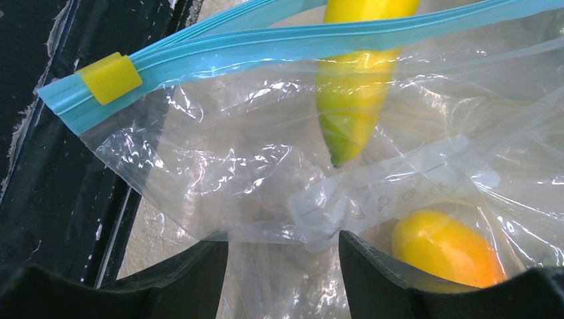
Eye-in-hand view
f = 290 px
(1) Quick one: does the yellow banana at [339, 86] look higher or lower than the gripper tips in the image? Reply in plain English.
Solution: The yellow banana at [339, 86] is higher in the image.
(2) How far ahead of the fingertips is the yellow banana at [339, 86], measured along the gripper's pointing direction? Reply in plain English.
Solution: Estimated 75 millimeters.
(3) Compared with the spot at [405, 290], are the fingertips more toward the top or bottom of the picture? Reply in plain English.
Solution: The fingertips are closer to the top edge than the spot at [405, 290].
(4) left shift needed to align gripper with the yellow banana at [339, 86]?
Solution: No
